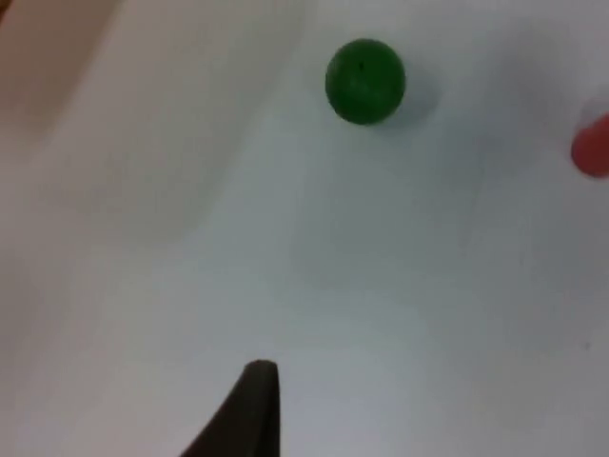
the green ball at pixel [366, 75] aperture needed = 4.3 cm
